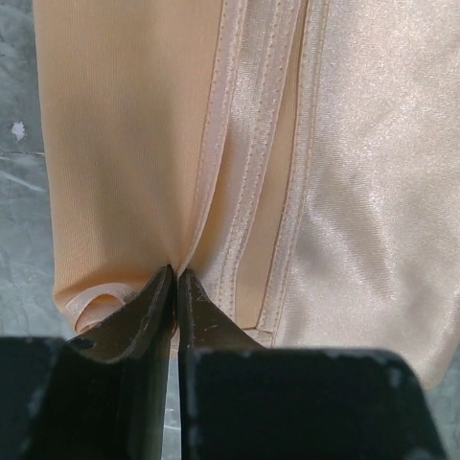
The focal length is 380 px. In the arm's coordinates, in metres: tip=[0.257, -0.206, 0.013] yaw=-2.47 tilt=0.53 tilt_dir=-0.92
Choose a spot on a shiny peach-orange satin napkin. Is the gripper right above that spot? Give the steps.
Shiny peach-orange satin napkin: at (299, 150)
Going straight down, the gripper lands at: (177, 276)
Offset right in the image ≈ 0.043 m
Offset up in the image ≈ 0.050 m
Image right, in the arm's axes = (cos(yaw), sin(yaw)) = (cos(-2.47), sin(-2.47)) = (-0.783, -0.622)
Image up, in the arm's axes = (-sin(yaw), cos(yaw)) = (0.622, -0.783)
Move = offset right · image right + offset up · image up = 0.043 · (-0.783, -0.622) + 0.050 · (0.622, -0.783) = (-0.003, -0.066) m
Goal = tip + move = (0.257, -0.206) + (-0.003, -0.066) = (0.254, -0.272) m
Length of the move = √((-0.003)² + (-0.066)²) = 0.066 m
Lined up (within 0.02 m)? 0.066 ≥ 0.02, so no
